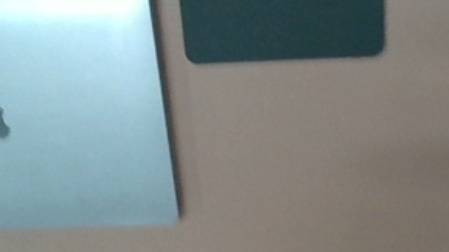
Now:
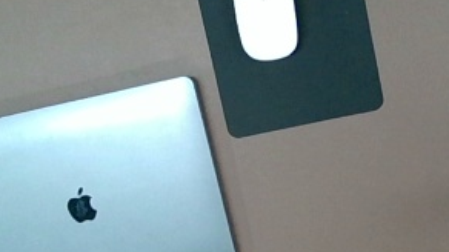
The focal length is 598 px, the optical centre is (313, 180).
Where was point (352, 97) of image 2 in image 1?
[347, 36]
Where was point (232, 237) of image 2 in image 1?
[176, 183]
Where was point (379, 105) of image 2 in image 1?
[378, 50]
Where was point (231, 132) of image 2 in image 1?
[189, 56]
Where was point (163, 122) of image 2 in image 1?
[103, 30]
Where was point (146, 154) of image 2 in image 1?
[79, 67]
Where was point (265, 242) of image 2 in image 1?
[215, 194]
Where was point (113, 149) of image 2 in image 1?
[36, 55]
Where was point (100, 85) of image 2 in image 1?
out of view
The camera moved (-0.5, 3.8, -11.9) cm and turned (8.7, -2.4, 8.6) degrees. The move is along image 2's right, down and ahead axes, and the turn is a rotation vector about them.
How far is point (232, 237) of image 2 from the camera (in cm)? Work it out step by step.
Match in image 1: (176, 183)
Lens distortion: small
With the camera's turn undone = (176, 183) rotated by (-8.7, 2.4, -8.6) degrees = (209, 293)
Parallax in y = 293 - 237 = 56 px
Pixels from centre = 293 - 180 = 113 px
Depth = (focal length * move down - pixels from centre * move ahead) / parallax = (598 * 3.8 - 113 * (-11.9)) / 56 = (2272.4 - (-1344.7)) / 56 = 3617.1 / 56 = 64.6 cm
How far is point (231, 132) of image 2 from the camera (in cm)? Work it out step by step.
Match in image 1: (189, 56)
Lens distortion: small
With the camera's turn undone = (189, 56) rotated by (-8.7, 2.4, -8.6) degrees = (207, 166)
Parallax in y = 166 - 132 = 34 px
Pixels from centre = 166 - 180 = -14 px
Depth = (focal length * move down - pixels from centre * move ahead) / parallax = (598 * 3.8 - (-14) * (-11.9)) / 34 = (2272.4 - 166.6) / 34 = 2105.8 / 34 = 61.9 cm
